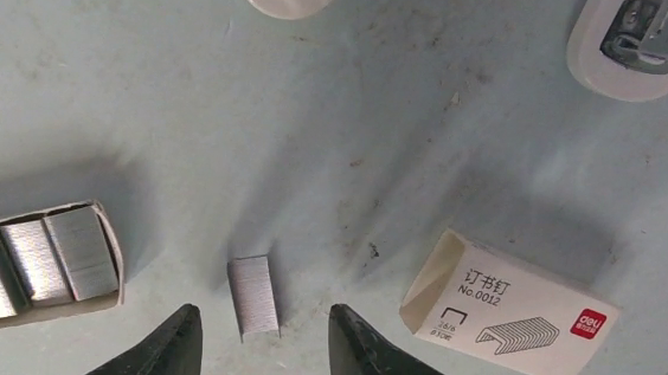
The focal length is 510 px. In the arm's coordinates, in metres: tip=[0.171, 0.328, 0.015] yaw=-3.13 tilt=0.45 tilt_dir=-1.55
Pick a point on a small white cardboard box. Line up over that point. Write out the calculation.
Small white cardboard box: pixel (492, 308)
Going straight down, the gripper lands at: (262, 296)
Error right in the picture ≈ 0.065 m
Error up in the picture ≈ 0.004 m
Picture right, in the arm's axes = (cos(yaw), sin(yaw)) = (cos(-3.13), sin(-3.13)) = (-1.000, -0.012)
Picture up, in the arm's axes = (-sin(yaw), cos(yaw)) = (0.012, -1.000)
Move = error right × picture right + error up × picture up = 0.065 × (-1.000, -0.012) + 0.004 × (0.012, -1.000) = (-0.065, -0.005) m
New position = tip + move = (0.171, 0.328) + (-0.065, -0.005) = (0.106, 0.323) m
Distance to move = √((-0.065)² + (-0.005)²) = 0.065 m
Lined up before the move (within 0.02 m)? 0.065 ≥ 0.02, so no
